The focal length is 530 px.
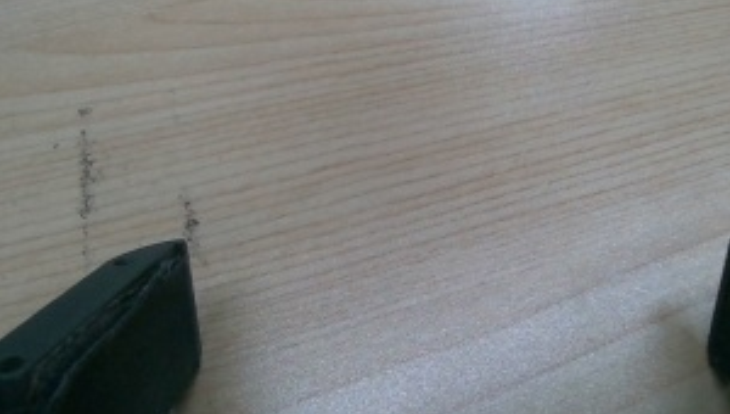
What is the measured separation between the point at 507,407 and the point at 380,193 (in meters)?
0.05

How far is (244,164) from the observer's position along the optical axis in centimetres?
12.3

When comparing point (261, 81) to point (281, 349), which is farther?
point (261, 81)

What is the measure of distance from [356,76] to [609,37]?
67 millimetres

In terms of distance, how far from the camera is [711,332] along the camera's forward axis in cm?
9.5

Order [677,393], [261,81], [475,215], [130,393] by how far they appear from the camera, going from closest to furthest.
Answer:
1. [130,393]
2. [677,393]
3. [475,215]
4. [261,81]

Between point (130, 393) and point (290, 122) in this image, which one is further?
point (290, 122)

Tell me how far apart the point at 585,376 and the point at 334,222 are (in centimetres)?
5.9

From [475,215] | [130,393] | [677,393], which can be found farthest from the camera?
[475,215]

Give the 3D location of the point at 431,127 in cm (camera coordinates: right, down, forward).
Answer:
(1.6, -1.9, 12.5)

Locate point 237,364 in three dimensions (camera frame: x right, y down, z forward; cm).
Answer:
(-2.4, 3.0, 10.1)

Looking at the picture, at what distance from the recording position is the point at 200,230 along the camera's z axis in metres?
0.12

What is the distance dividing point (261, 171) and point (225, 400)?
0.163 ft

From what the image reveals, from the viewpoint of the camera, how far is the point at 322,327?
0.10 m

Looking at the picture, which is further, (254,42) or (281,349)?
(254,42)

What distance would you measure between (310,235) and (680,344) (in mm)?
77

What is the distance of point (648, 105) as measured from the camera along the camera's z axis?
4.90 inches

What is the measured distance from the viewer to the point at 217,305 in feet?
0.35

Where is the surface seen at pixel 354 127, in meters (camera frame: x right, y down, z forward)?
(-0.002, -0.019, 0.126)

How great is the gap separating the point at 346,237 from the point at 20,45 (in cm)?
10.3

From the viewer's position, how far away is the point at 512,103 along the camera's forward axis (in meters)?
0.13

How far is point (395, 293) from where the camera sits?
10.6 centimetres

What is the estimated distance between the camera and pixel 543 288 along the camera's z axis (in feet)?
0.34
